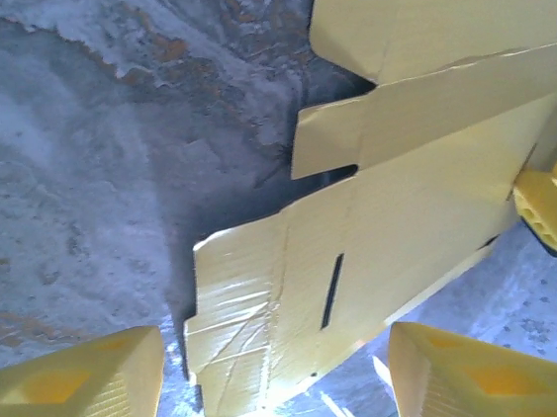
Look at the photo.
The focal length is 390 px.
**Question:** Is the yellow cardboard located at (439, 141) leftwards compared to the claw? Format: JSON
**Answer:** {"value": false}

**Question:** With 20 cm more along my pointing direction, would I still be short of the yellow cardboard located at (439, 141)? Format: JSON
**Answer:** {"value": false}

